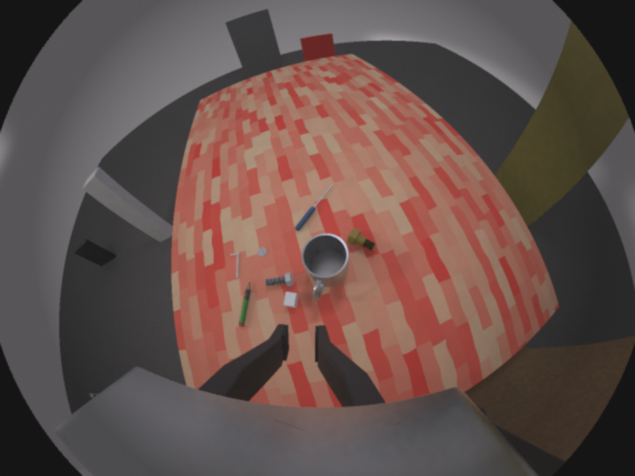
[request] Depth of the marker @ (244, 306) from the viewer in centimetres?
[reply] 39.6
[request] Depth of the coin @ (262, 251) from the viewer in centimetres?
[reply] 45.2
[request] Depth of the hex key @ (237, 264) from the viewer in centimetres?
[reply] 44.4
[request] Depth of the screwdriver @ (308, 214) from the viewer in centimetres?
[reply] 46.1
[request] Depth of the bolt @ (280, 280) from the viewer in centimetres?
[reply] 40.1
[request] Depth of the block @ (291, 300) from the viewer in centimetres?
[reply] 38.1
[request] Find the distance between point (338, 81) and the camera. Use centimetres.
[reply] 75.0
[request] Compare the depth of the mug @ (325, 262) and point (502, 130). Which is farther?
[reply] point (502, 130)
